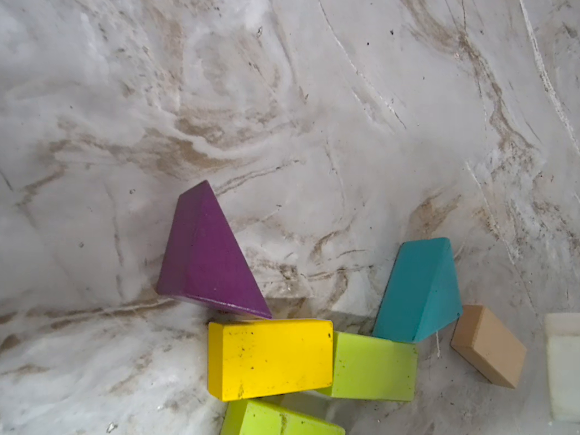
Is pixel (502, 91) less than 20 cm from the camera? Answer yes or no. no
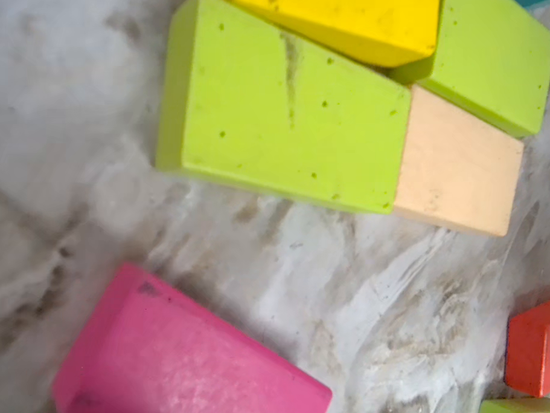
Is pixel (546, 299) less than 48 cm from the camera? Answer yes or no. yes
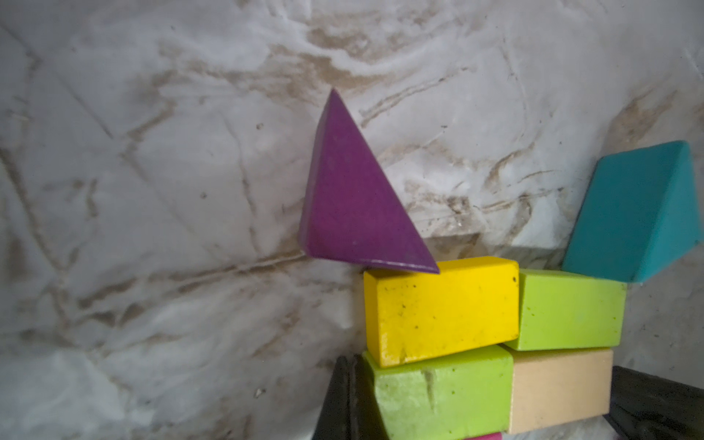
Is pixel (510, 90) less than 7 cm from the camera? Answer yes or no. no
